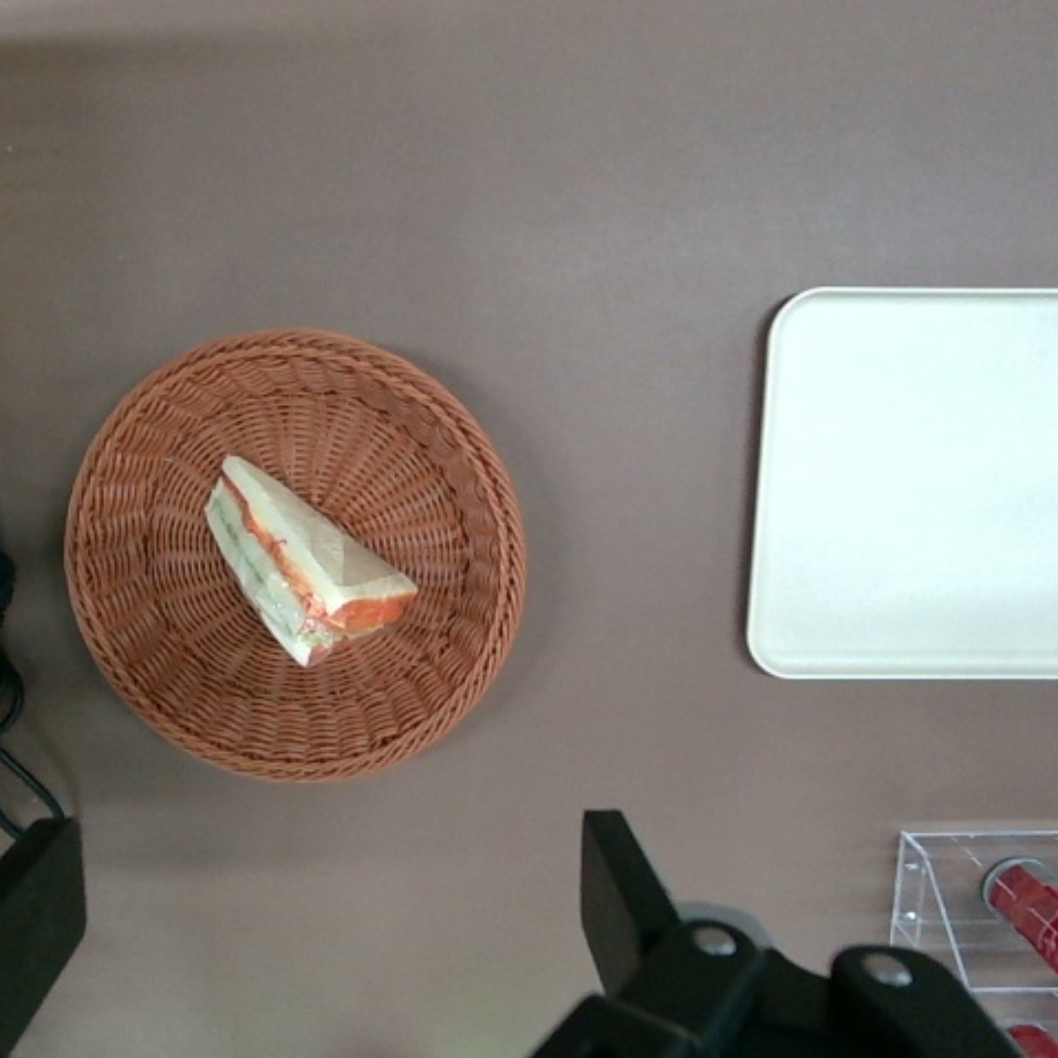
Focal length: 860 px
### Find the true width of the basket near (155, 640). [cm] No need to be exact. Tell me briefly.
The basket near (155, 640) measures 29 cm across.

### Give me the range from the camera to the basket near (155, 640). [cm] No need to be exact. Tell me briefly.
Along the camera's viewing axis, the basket near (155, 640) is 58 cm out.

